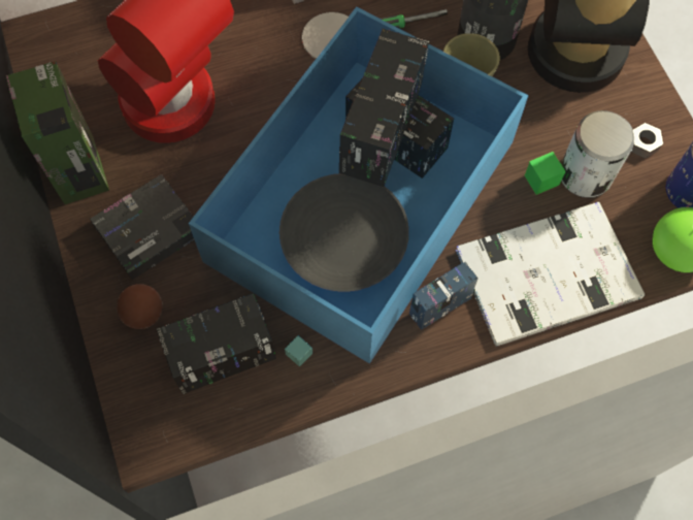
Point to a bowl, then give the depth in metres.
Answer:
(343,232), 1.223 metres

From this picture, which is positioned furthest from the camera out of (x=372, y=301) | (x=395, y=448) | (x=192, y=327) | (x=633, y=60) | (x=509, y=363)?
(x=509, y=363)

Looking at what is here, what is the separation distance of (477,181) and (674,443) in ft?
1.429

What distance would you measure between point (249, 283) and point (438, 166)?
1.028 ft

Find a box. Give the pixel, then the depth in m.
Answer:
(382,107), 1.097 m

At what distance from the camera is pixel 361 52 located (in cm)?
130.3

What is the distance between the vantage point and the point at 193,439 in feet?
3.680

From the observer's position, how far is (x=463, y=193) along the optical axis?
1119 millimetres

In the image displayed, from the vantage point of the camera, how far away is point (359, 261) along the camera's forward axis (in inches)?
47.49

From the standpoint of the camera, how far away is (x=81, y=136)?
112.2cm

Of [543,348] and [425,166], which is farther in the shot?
[543,348]

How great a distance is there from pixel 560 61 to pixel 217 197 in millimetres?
533

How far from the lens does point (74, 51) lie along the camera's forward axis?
1343 millimetres

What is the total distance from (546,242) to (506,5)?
12.62 inches

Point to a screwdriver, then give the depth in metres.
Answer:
[403, 21], 1.344 metres

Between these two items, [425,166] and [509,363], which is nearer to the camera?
[425,166]

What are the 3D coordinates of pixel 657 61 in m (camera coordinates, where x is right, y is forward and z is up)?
(0.455, 1.339, 0.290)

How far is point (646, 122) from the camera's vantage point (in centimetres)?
129.8

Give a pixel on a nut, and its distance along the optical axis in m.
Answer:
[650, 135], 1.279 m

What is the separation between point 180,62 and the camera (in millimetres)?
1048

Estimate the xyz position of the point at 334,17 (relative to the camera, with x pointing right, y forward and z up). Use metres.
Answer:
(-0.018, 1.363, 0.362)
